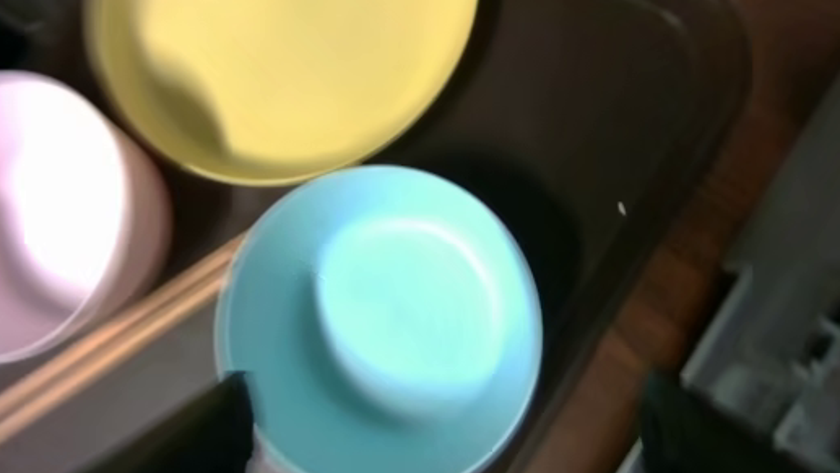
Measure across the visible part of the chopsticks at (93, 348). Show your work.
Physical size ≈ 2.0 cm
Edges: (86, 336), (108, 370)
Apparent size = √((108 - 86)² + (370 - 336)²) = 40 px
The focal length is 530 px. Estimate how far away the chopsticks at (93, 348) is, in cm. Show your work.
Distance = focal length × physical size / apparent size = 530 × 2.0 / 40 = 26.5 cm
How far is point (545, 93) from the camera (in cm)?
23.5
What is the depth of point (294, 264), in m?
0.211
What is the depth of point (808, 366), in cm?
20.4
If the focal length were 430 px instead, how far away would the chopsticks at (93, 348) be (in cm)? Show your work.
Distance = focal length × physical size / apparent size = 430 × 2.0 / 40 = 21.5 cm
